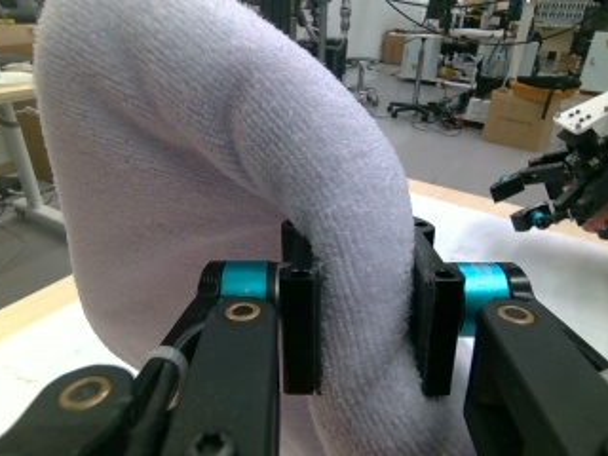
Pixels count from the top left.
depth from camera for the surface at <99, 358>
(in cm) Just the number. 34.7
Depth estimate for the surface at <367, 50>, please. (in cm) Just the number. 441.9
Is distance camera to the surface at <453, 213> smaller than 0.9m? Yes
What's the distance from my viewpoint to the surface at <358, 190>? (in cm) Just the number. 8.0
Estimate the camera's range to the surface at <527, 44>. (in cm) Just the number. 319.0
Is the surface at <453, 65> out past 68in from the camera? Yes
